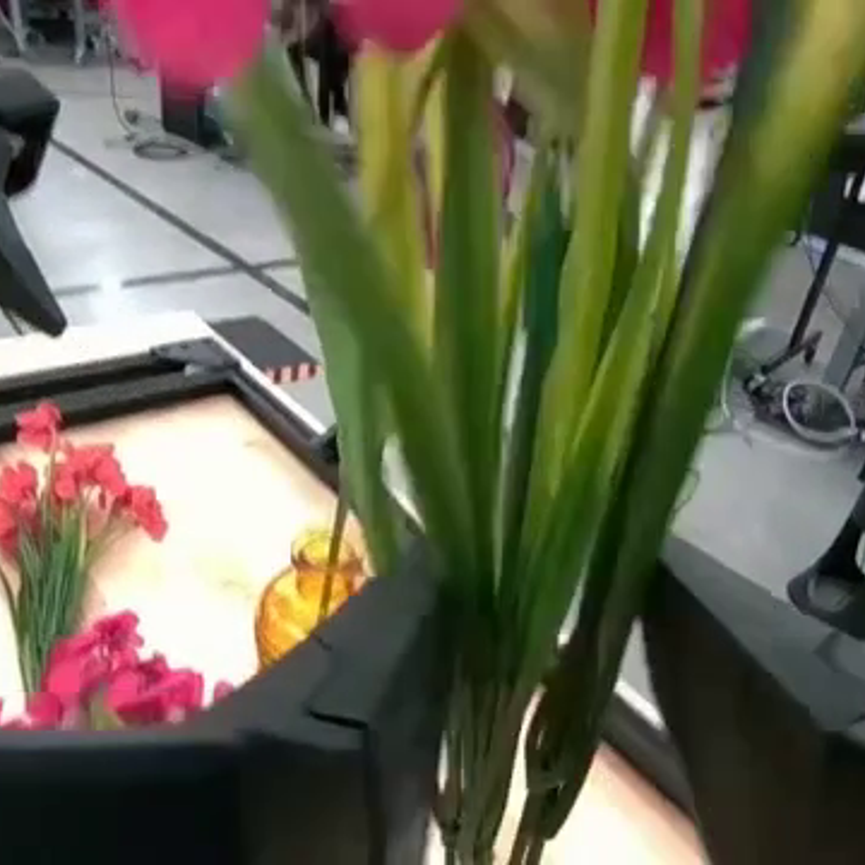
1. Which way is the yellow vase at (296, 592) from the fingertips, left or right, and how far (metres)? Roughly is fine. Number only. Count right as positive.
-0.10
2. How far forward, along the gripper's axis, is the yellow vase at (296, 592) from the tips of the jaws (metres)? Roughly is fine. Number only.
0.23
